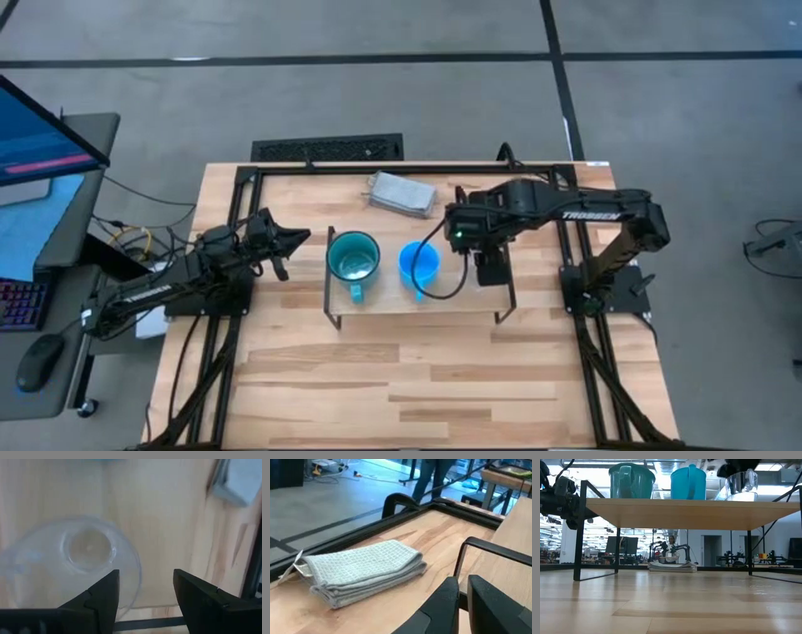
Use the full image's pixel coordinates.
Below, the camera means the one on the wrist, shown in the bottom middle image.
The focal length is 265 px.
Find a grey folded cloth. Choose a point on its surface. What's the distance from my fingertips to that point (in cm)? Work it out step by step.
Where the fingertips would meet: pixel (461, 587), depth ~ 11.0 cm
Grey folded cloth: pixel (365, 571), depth ~ 39.7 cm
Forward = object depth - fingertip depth = 39.7 - 11.0 = 28.7 cm
Right of the fingertips ~ -11.8 cm
Down from the fingertips ~ 2.7 cm
Total distance = sqrt(forward**2 + right**2 + down**2) = sqrt(28.7**2 + (-11.8)**2 + 2.7**2) = 31.1 cm
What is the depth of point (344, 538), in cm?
48.3
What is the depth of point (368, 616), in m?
0.339
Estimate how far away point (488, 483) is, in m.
2.219
